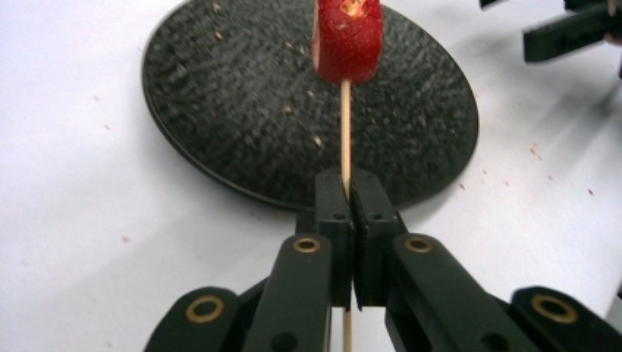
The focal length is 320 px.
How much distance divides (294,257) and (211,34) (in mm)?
192

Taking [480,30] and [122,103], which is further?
[480,30]

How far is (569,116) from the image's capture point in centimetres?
26.1

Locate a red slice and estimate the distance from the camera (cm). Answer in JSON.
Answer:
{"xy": [348, 40], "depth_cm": 8.6}

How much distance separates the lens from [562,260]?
0.594 ft

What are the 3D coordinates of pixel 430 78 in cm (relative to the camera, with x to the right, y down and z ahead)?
(8.5, -7.0, 22.8)

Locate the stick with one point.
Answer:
(345, 132)

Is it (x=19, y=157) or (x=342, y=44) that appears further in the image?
(x=19, y=157)

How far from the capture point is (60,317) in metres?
0.12

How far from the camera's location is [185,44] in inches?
7.75

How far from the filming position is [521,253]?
179 millimetres

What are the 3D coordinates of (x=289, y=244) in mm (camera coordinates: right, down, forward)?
(-5, 15, 72)

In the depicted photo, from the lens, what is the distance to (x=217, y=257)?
5.80 inches

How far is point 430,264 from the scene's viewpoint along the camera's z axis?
64mm

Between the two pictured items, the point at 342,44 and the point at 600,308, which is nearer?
the point at 342,44

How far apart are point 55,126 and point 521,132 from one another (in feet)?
1.00

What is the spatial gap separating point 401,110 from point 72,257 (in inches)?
7.68

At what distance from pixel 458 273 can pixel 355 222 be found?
30mm

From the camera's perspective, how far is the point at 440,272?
6.1 cm
